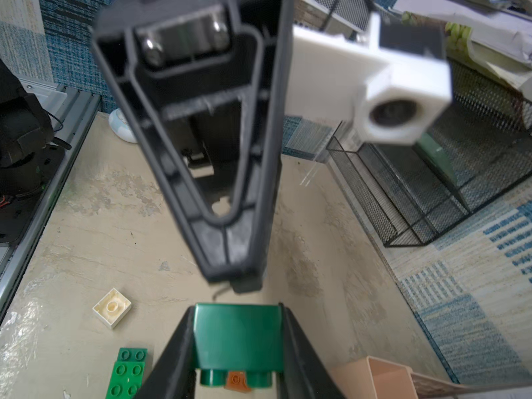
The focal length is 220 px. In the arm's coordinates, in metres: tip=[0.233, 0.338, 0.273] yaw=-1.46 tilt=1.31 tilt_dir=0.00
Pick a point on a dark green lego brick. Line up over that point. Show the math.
Dark green lego brick: pixel (237, 337)
Spot straight below the gripper: (238, 325)
Gap right in the picture ≈ -0.003 m
Gap up in the picture ≈ -0.007 m
Picture right, in the arm's axes = (cos(yaw), sin(yaw)) = (cos(-1.46), sin(-1.46)) = (0.111, -0.994)
Picture up, in the arm's axes = (-sin(yaw), cos(yaw)) = (0.994, 0.111)
Move = gap right × picture right + gap up × picture up = -0.003 × (0.111, -0.994) + (-0.007) × (0.994, 0.111) = (-0.007, 0.002) m
Goal = tip + move = (0.233, 0.338) + (-0.007, 0.002) = (0.226, 0.340) m
Distance to move = √((-0.007)² + 0.002²) = 0.007 m
Lined up already (within 0.02 m)? 0.007 < 0.02, so yes
